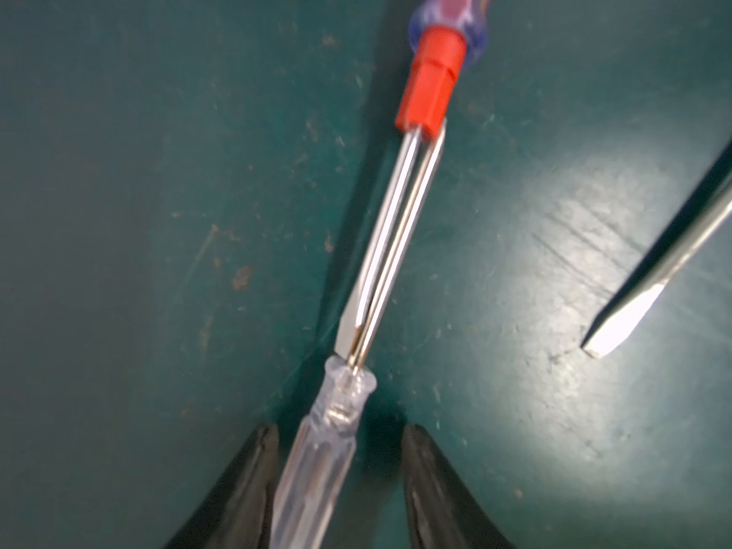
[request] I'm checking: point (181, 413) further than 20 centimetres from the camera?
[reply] no
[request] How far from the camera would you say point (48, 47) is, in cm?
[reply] 8.5 centimetres
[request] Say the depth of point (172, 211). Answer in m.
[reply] 0.090 metres
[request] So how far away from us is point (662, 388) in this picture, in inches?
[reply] 3.9 inches
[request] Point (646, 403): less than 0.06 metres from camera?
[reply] no
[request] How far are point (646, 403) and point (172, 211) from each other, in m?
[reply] 0.153 metres
